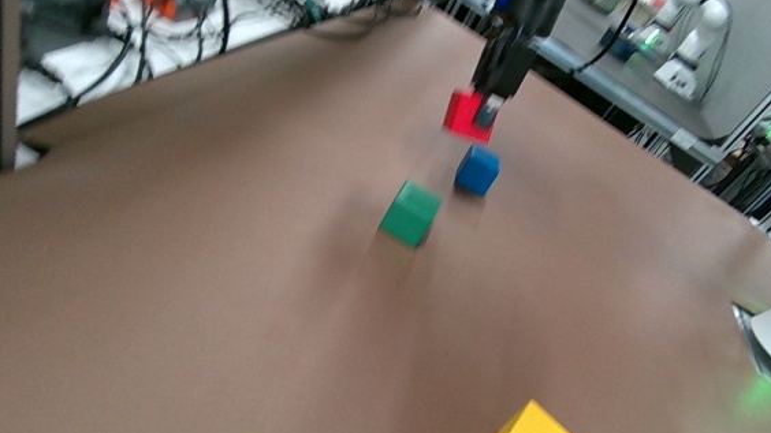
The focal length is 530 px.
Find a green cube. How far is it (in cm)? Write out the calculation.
Pixel: (409, 213)
Edge pixels: (398, 239), (425, 189)
Size in the image = √((425 - 398)² + (239 - 189)²) = 57 px
Real size ≈ 6.6 cm
Distance = focal length × real size / size in the image = 530 × 6.6 / 57 = 61.4 cm
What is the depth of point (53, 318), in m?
0.360
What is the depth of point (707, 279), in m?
1.021
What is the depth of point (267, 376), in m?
0.409
